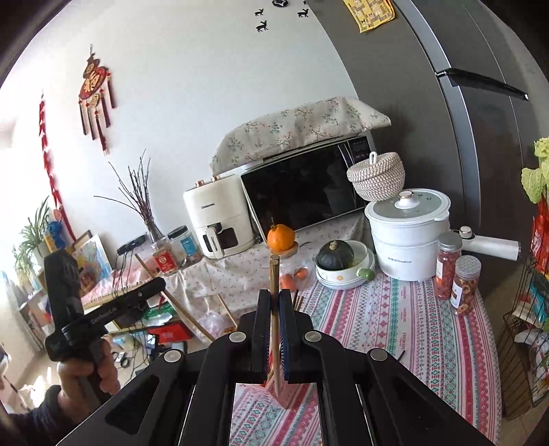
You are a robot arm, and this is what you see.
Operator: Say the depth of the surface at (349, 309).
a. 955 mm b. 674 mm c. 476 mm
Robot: c.
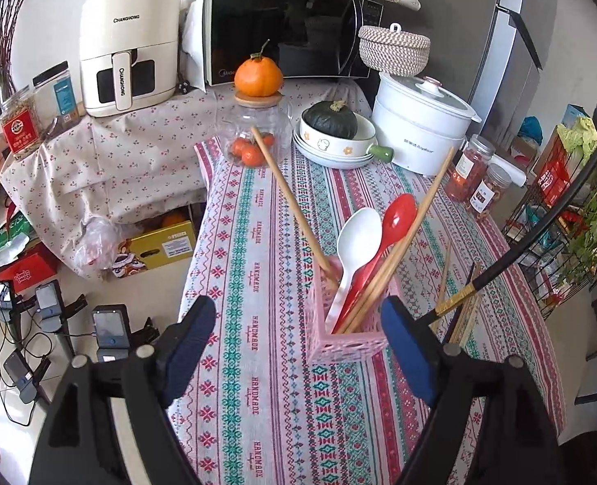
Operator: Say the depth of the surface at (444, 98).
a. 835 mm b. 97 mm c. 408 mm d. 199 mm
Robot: c.
